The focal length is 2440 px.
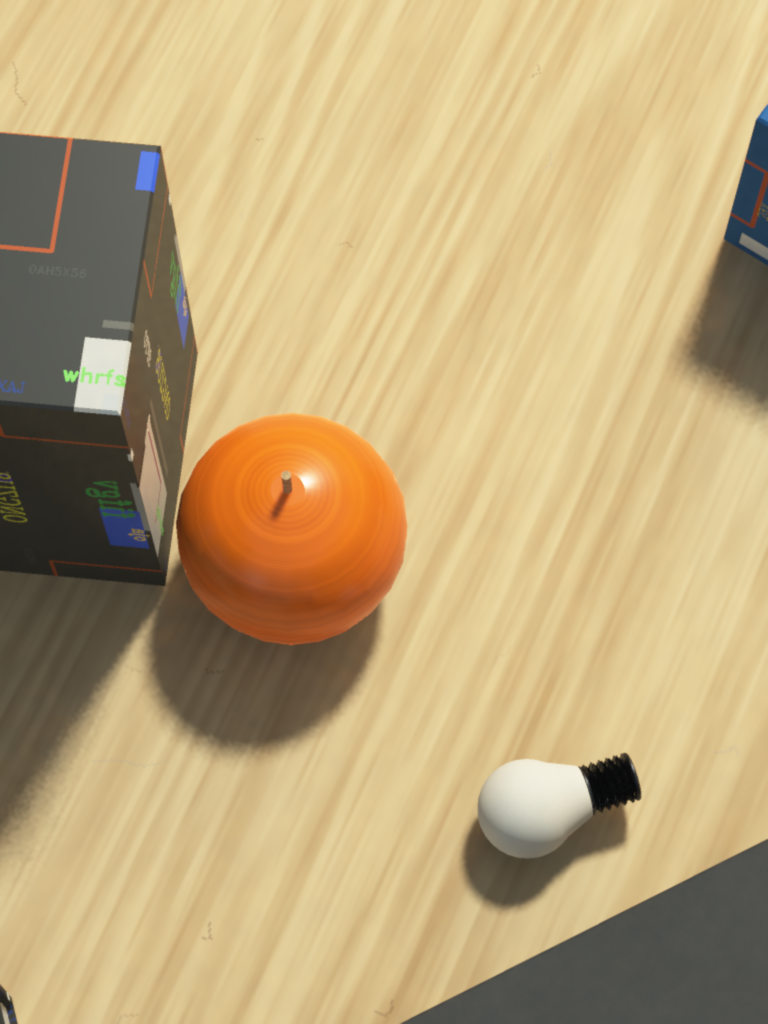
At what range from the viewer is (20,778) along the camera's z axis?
667mm

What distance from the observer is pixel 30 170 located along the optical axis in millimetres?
596

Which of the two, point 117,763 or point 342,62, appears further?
point 342,62

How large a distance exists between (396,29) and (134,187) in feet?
0.606

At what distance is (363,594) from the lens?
645 mm

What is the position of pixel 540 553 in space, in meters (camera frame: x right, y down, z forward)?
(0.044, 0.012, 0.690)

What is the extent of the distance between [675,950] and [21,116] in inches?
12.57

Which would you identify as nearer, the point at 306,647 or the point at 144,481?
the point at 144,481

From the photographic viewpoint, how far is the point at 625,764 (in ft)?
2.131

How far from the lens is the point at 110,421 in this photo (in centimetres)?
57.7

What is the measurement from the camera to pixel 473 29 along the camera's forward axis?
753 millimetres

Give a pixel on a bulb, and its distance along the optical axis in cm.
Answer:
[550,801], 63.9 cm

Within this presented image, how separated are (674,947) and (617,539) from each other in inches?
4.83

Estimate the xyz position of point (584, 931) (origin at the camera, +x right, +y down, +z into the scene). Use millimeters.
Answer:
(52, 109, 631)

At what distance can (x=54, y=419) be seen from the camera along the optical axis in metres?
0.580

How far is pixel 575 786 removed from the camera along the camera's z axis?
64.4 centimetres

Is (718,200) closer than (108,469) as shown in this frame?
No

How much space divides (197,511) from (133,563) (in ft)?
0.120
